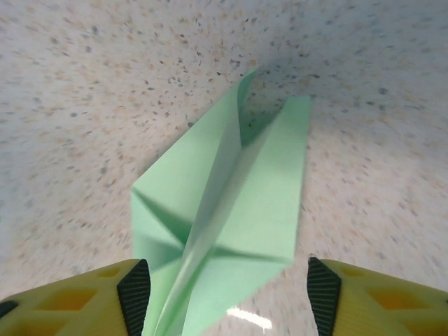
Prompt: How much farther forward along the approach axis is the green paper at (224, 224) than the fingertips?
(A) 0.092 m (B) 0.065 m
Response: B

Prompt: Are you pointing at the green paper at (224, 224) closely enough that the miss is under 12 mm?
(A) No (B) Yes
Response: A

